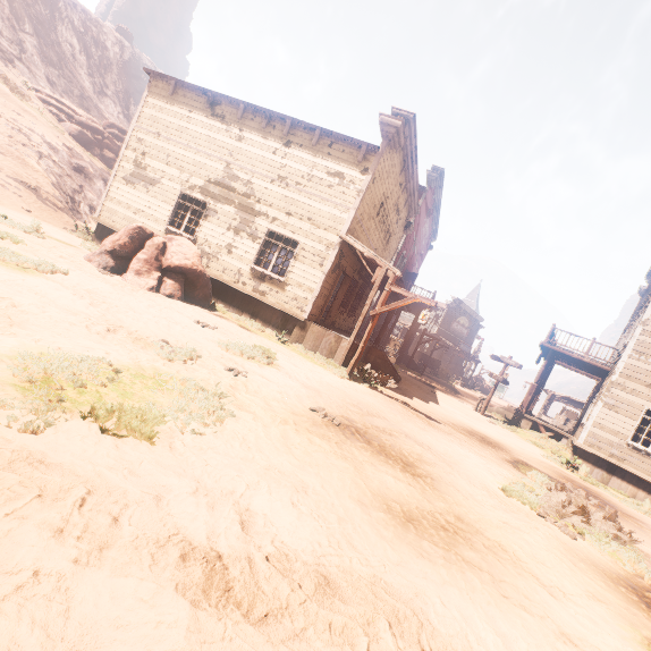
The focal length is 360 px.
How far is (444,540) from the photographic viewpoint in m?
3.52

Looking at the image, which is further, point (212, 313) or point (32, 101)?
point (32, 101)

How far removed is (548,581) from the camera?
358 cm

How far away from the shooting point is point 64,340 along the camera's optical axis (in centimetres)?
440

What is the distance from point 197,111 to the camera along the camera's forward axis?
14354 mm

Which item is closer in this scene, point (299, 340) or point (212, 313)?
point (212, 313)

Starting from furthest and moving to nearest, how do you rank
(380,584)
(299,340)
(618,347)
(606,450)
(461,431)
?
1. (618,347)
2. (606,450)
3. (299,340)
4. (461,431)
5. (380,584)

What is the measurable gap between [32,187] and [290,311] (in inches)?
611

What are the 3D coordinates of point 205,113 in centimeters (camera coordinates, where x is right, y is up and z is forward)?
(-451, 800, 1425)

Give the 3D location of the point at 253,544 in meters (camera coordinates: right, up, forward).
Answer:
(-0.47, -1.45, 2.35)

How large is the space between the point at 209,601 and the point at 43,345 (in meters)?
3.53

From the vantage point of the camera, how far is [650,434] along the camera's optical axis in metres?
16.0

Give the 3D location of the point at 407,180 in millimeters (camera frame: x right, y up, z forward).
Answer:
(3776, 6569, 16732)

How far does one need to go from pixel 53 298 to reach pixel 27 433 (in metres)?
4.18

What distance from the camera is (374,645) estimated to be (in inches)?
77.3

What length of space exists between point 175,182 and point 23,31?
140ft

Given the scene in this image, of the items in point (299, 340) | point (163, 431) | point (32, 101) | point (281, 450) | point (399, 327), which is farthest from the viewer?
point (399, 327)

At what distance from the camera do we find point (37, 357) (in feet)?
12.0

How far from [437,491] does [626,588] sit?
254cm

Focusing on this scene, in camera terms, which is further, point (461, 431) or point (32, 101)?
point (32, 101)

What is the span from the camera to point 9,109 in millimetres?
24308

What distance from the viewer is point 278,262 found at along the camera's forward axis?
939 inches

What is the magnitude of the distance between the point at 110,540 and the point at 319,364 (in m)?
9.15
